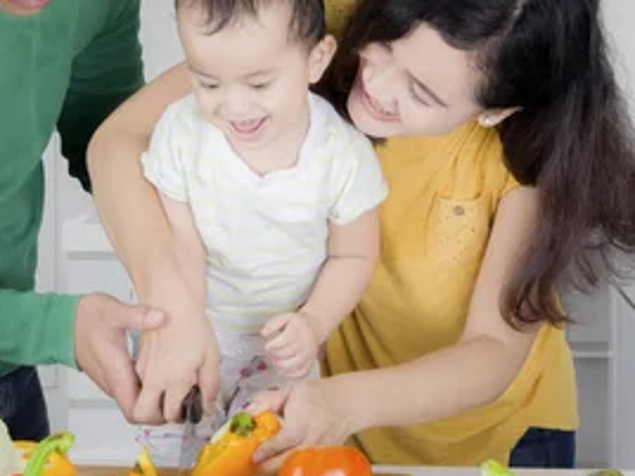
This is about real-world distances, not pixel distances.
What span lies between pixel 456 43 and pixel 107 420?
95.4 inches

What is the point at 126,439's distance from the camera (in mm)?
3977

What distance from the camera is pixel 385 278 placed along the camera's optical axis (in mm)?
1898

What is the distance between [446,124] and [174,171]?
333 millimetres

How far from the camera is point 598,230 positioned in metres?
1.83

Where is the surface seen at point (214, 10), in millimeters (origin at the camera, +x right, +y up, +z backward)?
(-108, 237, -1627)

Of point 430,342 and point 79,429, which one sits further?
point 79,429

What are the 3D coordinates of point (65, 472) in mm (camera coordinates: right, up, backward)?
(-223, -208, -1383)

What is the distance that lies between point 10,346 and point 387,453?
0.53m

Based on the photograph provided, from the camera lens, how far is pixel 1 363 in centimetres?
203

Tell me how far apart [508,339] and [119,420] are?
227 centimetres

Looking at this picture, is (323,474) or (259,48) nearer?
(323,474)

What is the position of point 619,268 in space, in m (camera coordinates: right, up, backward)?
(0.37, -0.04, -1.93)

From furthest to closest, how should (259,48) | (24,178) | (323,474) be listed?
1. (24,178)
2. (259,48)
3. (323,474)

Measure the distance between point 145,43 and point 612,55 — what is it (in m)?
2.57

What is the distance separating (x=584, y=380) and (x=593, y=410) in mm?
114

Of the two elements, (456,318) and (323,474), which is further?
(456,318)

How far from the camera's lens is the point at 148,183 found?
1.83 m

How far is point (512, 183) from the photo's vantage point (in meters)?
1.83

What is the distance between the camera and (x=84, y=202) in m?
4.56

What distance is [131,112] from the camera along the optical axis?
1902mm

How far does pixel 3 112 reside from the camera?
186 centimetres

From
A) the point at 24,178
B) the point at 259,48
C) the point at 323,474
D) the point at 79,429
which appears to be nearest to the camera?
the point at 323,474
